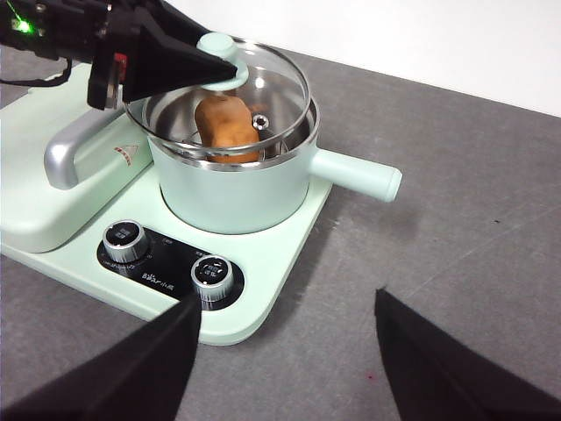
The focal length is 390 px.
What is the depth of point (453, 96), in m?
0.69
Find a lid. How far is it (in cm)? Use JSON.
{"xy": [273, 91], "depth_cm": 39.3}
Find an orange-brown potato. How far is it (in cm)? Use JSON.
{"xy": [223, 117], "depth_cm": 35.4}
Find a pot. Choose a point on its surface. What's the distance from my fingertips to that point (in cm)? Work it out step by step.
Where the fingertips would meet: pixel (290, 304), depth ≈ 12.3 cm
Pot: pixel (219, 197), depth ≈ 34.1 cm
Forward = object depth − fingertip depth = 34.1 − 12.3 = 21.8 cm
Right of the fingertips ≈ -6.0 cm
Down from the fingertips ≈ -3.9 cm
Distance = √(forward² + right² + down²) = √(21.8² + (-6.0)² + (-3.9)²) = 22.9 cm
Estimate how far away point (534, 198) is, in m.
0.52
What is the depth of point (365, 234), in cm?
46.3
